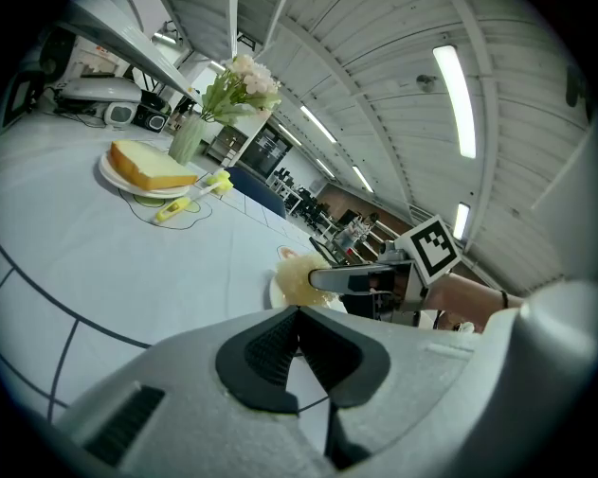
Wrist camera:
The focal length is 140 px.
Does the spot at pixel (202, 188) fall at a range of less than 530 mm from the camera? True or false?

True

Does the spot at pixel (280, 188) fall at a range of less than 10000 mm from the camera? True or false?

True

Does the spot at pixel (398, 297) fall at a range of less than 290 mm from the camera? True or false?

True

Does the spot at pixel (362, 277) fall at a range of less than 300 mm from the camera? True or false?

True

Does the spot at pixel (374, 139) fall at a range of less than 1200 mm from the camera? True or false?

False

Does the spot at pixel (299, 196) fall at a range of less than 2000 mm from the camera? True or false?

False

